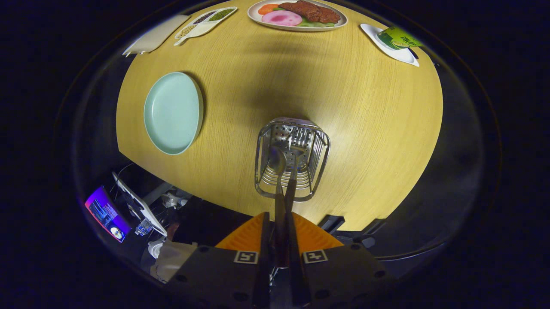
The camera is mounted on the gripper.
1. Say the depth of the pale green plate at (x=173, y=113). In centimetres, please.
23.2
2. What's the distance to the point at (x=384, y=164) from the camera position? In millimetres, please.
224
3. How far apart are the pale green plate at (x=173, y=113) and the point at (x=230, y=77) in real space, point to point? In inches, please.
6.3
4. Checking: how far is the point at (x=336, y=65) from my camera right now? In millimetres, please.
167
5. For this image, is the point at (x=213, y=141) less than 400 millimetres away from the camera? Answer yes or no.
Yes.
